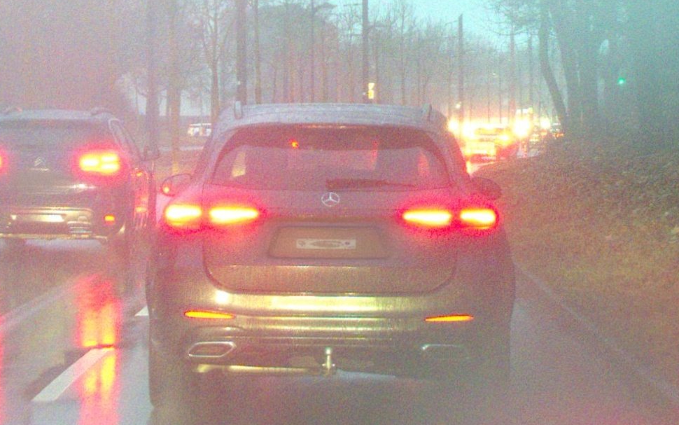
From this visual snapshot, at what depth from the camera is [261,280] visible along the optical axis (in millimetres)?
11259

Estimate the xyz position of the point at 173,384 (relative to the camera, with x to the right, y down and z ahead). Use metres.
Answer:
(-0.78, 0.80, 11.26)

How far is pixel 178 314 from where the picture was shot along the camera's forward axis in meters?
11.2

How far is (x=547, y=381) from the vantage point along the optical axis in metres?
11.2

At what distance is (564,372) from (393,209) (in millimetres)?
1101

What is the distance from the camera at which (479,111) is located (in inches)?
444

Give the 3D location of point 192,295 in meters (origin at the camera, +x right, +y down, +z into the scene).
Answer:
(-0.68, 0.38, 11.19)

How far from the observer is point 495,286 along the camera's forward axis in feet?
37.0

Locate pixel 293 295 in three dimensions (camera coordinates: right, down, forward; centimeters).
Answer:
(-21, 38, 1126)

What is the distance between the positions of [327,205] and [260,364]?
80cm

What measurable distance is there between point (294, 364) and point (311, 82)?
1312mm

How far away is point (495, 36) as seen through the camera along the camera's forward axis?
1122 centimetres

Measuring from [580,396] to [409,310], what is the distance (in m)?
0.89

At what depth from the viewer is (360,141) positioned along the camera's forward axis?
11286 millimetres

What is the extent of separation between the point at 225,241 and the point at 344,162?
2.21 ft

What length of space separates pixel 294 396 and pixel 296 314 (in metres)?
0.38

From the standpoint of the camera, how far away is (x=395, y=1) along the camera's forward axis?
11165 millimetres

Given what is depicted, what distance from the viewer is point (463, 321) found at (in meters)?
11.2
